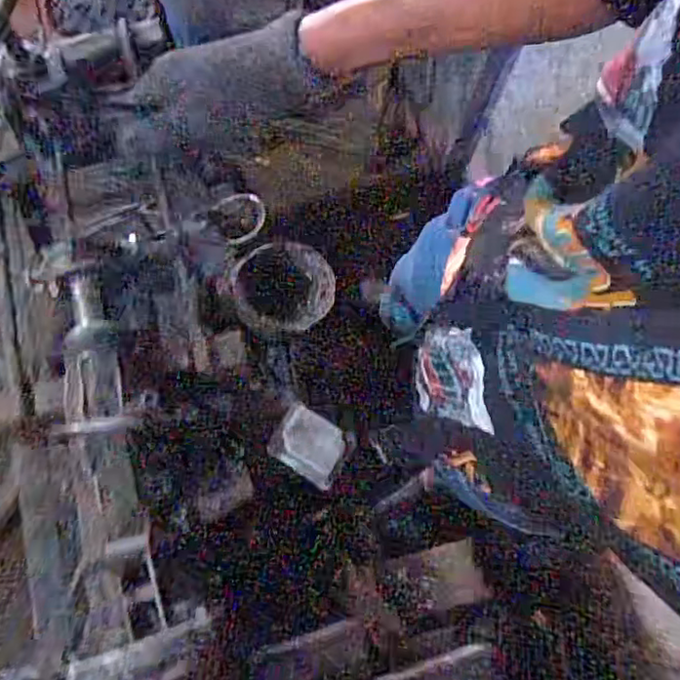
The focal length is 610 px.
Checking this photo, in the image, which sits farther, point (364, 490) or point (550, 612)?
point (364, 490)

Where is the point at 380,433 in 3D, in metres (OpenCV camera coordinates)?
(0.045, 0.107, 0.720)

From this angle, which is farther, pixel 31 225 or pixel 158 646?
pixel 31 225

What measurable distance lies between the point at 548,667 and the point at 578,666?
0.083 feet

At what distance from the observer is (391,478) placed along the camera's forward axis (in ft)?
2.291

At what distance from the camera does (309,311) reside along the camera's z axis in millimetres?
774

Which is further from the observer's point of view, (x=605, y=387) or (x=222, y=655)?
(x=222, y=655)

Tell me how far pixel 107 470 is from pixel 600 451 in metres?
0.489

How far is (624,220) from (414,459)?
47.7cm

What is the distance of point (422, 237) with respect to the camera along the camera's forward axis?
766 mm

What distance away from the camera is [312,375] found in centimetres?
75.0

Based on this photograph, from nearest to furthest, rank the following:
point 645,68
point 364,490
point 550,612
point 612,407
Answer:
1. point 645,68
2. point 612,407
3. point 550,612
4. point 364,490

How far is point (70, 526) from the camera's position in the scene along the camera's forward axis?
0.594 metres

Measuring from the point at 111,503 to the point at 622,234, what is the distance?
1.769ft

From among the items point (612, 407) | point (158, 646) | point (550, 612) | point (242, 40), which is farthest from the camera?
point (242, 40)

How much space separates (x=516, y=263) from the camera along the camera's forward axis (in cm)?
35.3

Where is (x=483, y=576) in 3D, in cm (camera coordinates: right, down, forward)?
(14.3, 23.6, 64.1)

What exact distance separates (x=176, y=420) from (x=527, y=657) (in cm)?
41.9

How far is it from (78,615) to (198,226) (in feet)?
1.459

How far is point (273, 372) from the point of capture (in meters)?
0.742

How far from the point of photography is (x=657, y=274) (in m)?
0.258

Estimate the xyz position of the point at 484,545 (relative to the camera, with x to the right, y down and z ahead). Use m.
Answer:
(0.148, 0.211, 0.657)

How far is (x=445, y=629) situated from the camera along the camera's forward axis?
614mm
